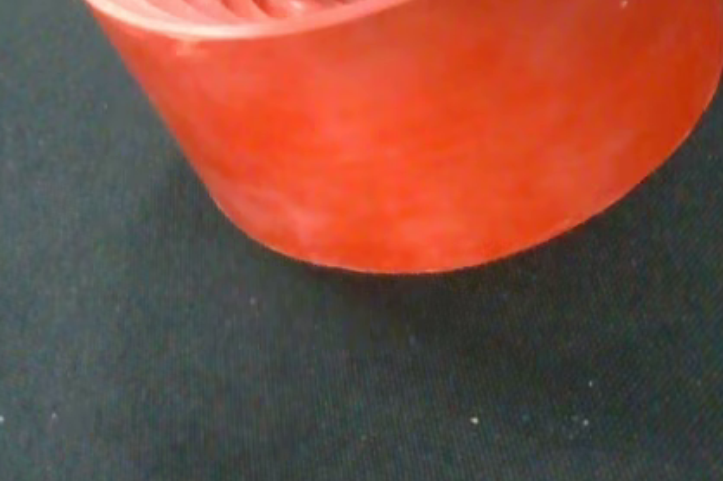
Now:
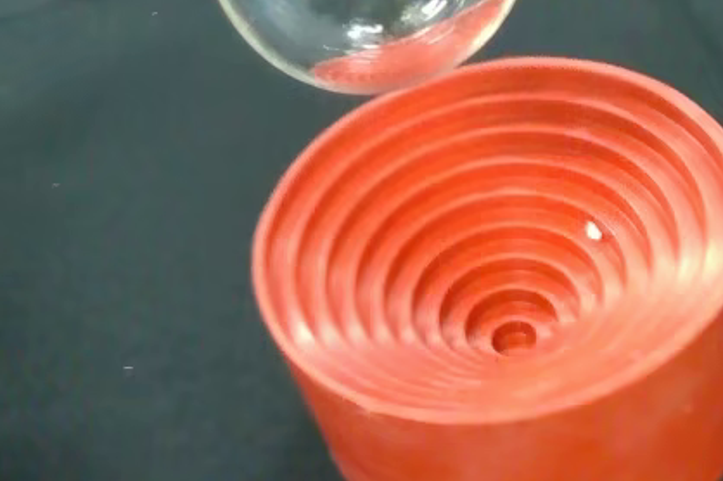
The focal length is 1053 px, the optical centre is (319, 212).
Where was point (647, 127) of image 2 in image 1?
out of view
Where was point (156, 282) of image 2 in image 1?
[14, 44]
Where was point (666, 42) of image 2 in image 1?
out of view
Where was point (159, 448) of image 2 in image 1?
[6, 212]
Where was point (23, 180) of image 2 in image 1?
out of view
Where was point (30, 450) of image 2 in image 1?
out of view
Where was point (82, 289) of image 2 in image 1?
out of view
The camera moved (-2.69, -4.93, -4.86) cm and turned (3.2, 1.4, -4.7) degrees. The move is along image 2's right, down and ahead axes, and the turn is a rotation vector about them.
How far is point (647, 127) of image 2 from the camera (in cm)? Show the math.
Match in image 1: out of view, so can't triangulate
Depth by eye ≈ 21.0 cm
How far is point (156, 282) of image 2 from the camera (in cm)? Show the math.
Match in image 1: (14, 44)
Lens distortion: small
With the camera's turn undone = (14, 44) rotated by (-3.2, -1.4, 4.7) degrees = (1, 77)
Shift in y = 77 - 282 = -205 px
Pixels from centre = 77 - 212 = -135 px
Depth = (focal length × move down - pixels from centre × move ahead) / shift = (1053 × (-4.93) - (-135) × (-4.86)) / (-205) = (-5191.29 - 656.1) / (-205) = -5847.39 / (-205) = 28.5 cm
